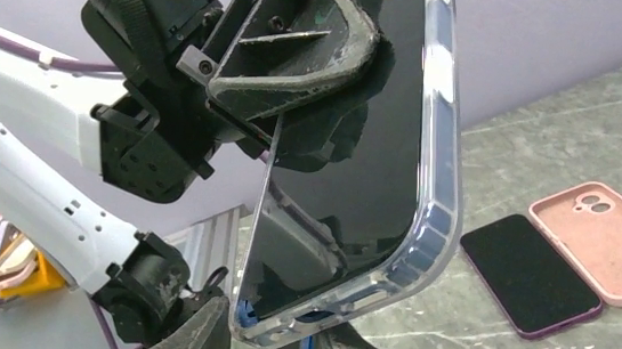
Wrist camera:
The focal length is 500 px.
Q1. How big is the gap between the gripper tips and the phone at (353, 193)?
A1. about 48mm

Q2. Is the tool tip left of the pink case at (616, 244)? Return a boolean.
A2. true

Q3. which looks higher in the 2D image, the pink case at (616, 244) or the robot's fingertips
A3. the pink case at (616, 244)

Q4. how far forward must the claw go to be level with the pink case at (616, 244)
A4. about 202mm

